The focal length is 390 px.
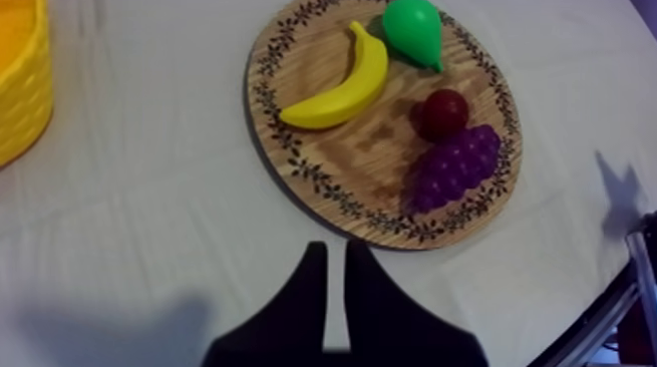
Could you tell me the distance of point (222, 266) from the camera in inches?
12.54

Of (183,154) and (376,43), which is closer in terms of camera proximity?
(183,154)

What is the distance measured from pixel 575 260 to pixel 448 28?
349mm

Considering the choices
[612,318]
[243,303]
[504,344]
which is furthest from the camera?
[612,318]

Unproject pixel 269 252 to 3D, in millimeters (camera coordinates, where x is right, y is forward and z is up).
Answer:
(-52, 334, -60)

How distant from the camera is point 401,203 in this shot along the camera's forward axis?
37.9 centimetres

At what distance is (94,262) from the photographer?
0.945 feet

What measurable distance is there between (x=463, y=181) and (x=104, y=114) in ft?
1.180

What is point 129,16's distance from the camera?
1.244 feet

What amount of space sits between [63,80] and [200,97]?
6.29 inches

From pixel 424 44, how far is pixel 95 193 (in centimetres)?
37.8

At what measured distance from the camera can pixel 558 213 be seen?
1.426 ft

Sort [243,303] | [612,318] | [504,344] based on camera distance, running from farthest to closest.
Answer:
[612,318]
[504,344]
[243,303]

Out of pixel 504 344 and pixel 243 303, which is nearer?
pixel 243 303

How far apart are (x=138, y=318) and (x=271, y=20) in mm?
335

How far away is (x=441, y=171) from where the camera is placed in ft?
1.166

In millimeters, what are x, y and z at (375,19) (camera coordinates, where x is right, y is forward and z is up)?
(59, 453, 205)

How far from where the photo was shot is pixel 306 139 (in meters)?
0.377

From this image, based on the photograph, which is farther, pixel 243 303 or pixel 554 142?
pixel 554 142

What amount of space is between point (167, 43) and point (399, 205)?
0.994 feet

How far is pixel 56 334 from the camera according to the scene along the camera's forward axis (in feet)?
0.838

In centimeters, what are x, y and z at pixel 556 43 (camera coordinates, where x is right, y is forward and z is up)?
(40.5, 57.4, 25.0)

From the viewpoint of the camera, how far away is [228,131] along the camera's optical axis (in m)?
0.366
